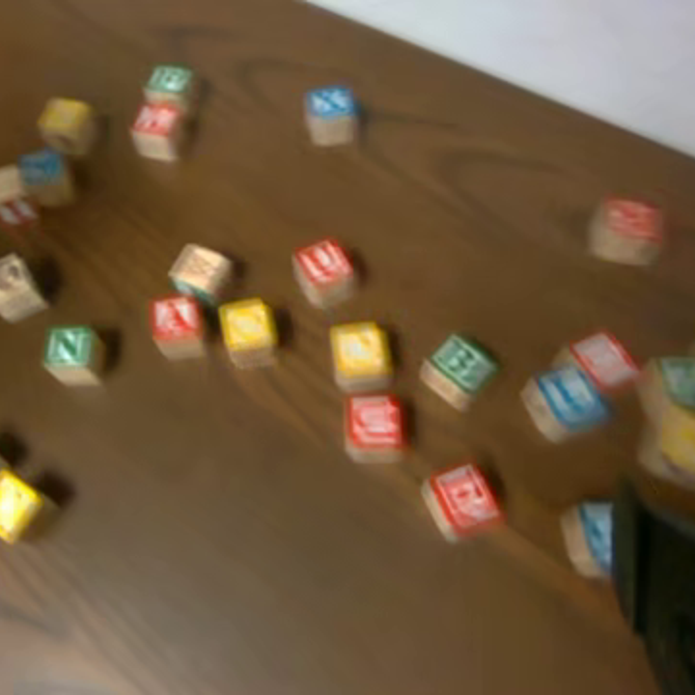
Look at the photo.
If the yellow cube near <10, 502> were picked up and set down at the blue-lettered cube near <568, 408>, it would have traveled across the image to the right.
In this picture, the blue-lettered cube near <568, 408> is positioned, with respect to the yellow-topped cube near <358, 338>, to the right.
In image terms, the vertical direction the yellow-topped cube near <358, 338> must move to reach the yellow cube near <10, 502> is down.
